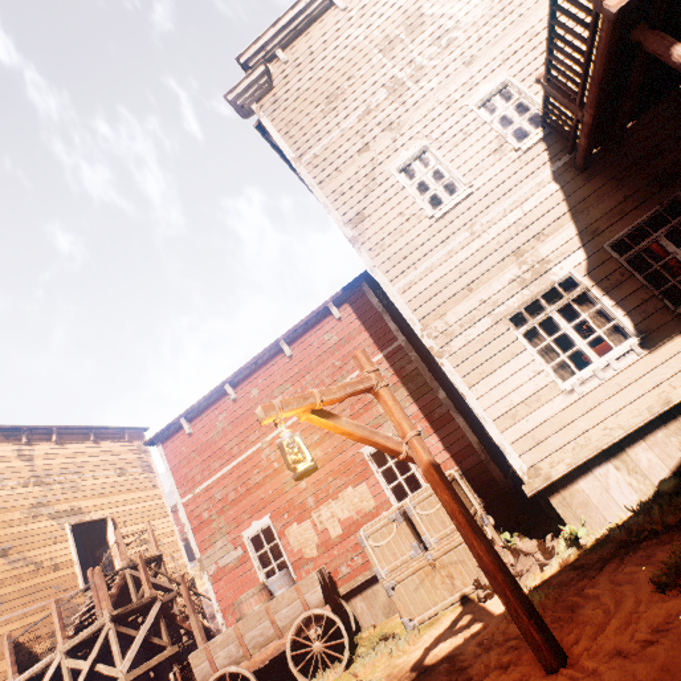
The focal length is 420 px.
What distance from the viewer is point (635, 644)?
347cm

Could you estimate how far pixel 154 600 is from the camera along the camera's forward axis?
12.4 m

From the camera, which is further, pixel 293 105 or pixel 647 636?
pixel 293 105

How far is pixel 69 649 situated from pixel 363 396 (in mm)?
9937

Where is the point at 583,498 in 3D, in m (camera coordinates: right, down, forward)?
(3.67, 2.36, 6.51)

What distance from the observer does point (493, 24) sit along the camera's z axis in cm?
843

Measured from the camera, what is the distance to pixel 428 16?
9095mm

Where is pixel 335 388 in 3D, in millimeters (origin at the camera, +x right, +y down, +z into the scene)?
(-43, 494, 4505)

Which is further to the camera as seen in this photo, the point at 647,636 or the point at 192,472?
the point at 192,472

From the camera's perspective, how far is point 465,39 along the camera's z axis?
8617mm

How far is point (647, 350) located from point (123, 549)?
1593 centimetres

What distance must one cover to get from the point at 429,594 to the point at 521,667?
375 centimetres

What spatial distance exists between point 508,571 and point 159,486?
19.5 m

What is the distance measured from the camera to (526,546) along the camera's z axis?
661 centimetres

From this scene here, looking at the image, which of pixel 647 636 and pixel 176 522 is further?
pixel 176 522

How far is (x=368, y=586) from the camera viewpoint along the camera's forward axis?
33.8 feet

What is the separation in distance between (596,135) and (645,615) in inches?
267

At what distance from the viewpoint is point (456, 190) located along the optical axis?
29.2ft

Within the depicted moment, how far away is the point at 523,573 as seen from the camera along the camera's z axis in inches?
235

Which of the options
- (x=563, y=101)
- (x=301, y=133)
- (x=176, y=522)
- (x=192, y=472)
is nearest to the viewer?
(x=563, y=101)

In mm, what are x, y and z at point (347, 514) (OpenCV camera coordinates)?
(192, 4200, 10646)

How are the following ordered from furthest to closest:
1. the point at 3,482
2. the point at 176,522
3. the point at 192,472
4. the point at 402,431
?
1. the point at 176,522
2. the point at 3,482
3. the point at 192,472
4. the point at 402,431

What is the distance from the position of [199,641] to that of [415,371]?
32.9ft
